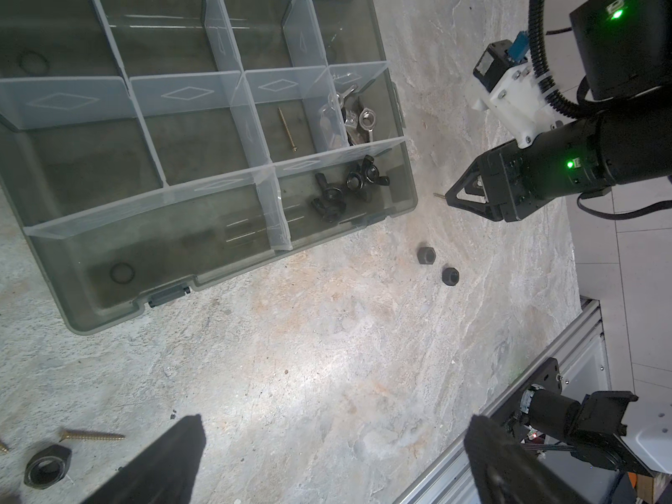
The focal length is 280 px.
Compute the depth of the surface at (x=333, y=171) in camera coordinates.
12 in

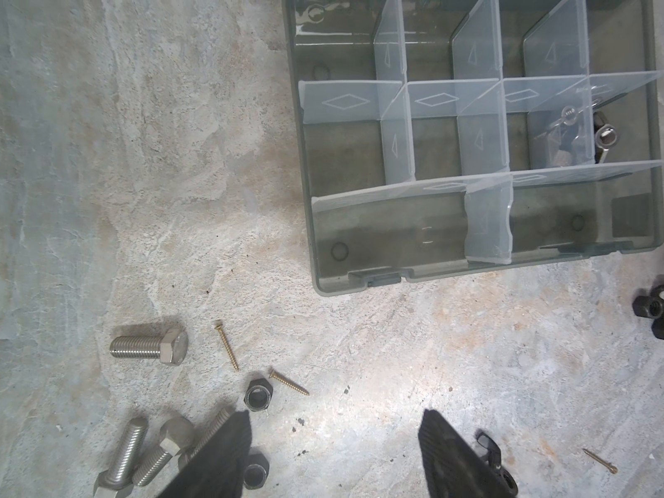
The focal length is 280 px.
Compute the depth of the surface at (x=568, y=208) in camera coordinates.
11 in

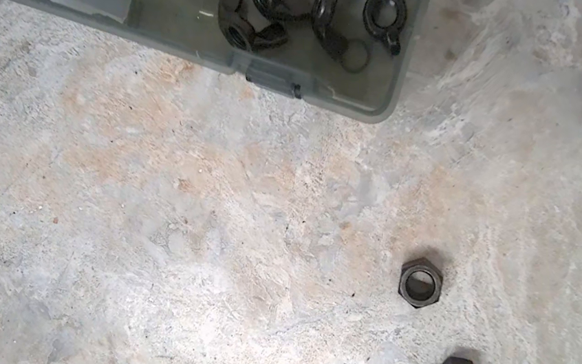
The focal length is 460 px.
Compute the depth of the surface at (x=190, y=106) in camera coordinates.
10 in

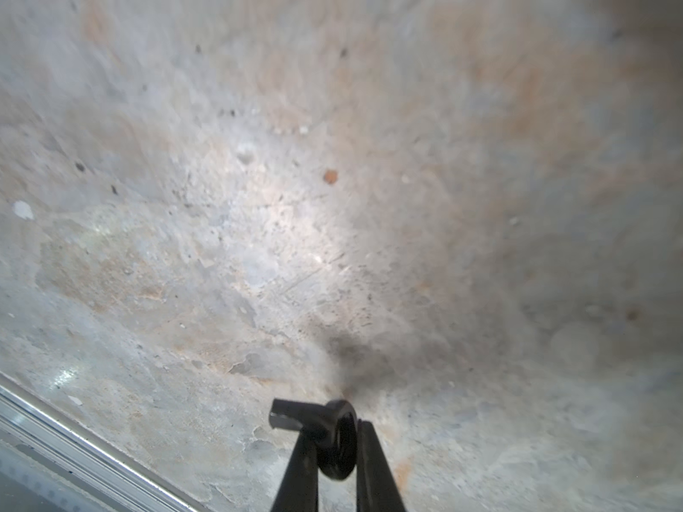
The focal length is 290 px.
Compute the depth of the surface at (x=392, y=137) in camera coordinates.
3 in

